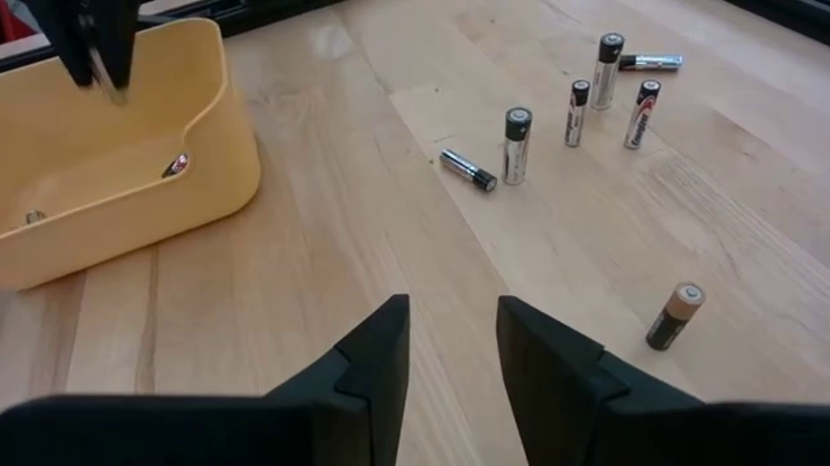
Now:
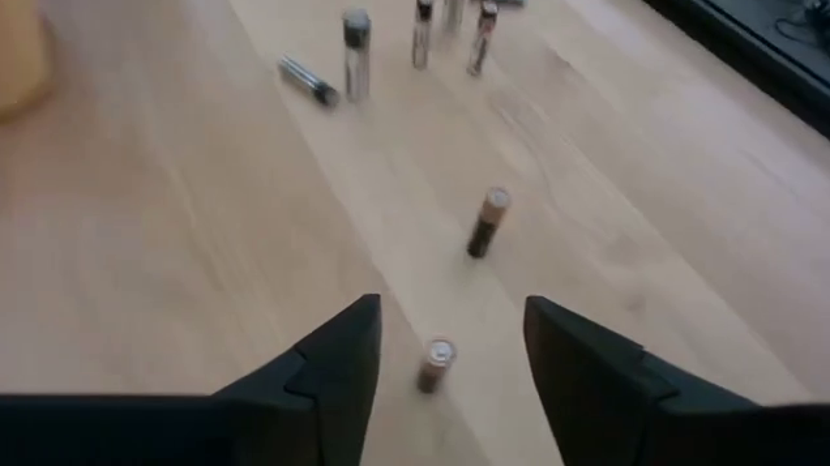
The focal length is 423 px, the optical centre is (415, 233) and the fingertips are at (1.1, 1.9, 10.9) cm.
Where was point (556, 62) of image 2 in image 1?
[728, 128]
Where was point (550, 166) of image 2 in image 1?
[733, 244]
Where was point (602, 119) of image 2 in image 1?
[795, 188]
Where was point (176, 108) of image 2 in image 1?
[353, 201]
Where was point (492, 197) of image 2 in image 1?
[682, 293]
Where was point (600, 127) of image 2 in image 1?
[795, 197]
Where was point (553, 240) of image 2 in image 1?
[751, 333]
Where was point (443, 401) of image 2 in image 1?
out of view
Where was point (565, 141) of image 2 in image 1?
[749, 215]
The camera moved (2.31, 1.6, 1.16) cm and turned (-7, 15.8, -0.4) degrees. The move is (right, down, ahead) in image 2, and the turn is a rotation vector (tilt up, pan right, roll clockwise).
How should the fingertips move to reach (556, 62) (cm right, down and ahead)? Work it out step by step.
Same point in image 1: (728, 128)
Lens distortion: small
With the camera's turn undone = (728, 128) rotated by (7, -15.8, 0.4) degrees = (583, 92)
Parallax in y = 92 - 62 = 30 px
Pixels from centre = 92 - 233 = -141 px
Depth = (focal length * move down - pixels from centre * move ahead) / parallax = (423 * 1.6 - (-141) * 1.16) / 30 = (676.8 - (-163.56)) / 30 = 840.36 / 30 = 28.0 cm
Right of the camera = (x - centre x) * depth / focal length = (556 - 415) * 28.0 / 423 = 9.3 cm
Down from the camera = (y - centre y) * depth / focal length = (62 - 233) * 28.0 / 423 = -11.3 cm
From the fingertips = (right, down, depth) - fingertips = (9.3, -11.3, 28.0) - (1.1, 1.9, 10.9) = (8.2, -13.2, 17.1) cm
Between the fingers? no
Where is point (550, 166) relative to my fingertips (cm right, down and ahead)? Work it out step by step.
Same point in image 1: (733, 244)
Lens distortion: small, but the parallax is too slight for a reliable depth
Depth by eye ~ 23.8 cm
Right of the camera = (x - centre x) * depth / focal length = (550 - 415) * 23.8 / 423 = 7.6 cm
Down from the camera = (y - centre y) * depth / focal length = (166 - 233) * 23.8 / 423 = -3.8 cm
From the fingertips = (right, down, depth) - fingertips = (7.6, -3.8, 23.8) - (1.1, 1.9, 10.9) = (6.5, -5.7, 12.9) cm
Between the fingers? no
